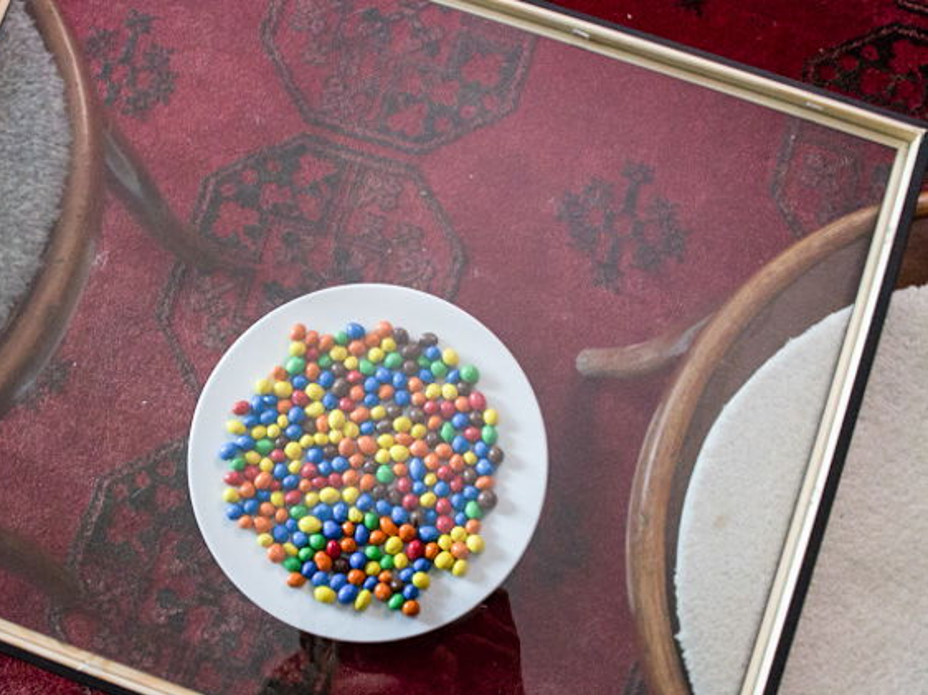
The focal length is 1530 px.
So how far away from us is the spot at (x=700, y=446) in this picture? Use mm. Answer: 1214mm, roughly.
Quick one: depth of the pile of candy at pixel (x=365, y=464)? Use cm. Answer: The depth is 122.2cm.
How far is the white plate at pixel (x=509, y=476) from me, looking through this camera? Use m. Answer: Approximately 1.215m.
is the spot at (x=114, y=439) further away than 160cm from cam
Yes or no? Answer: no
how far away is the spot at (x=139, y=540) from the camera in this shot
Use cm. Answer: It's roughly 123.5cm from the lens.
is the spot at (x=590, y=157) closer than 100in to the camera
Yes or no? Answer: yes
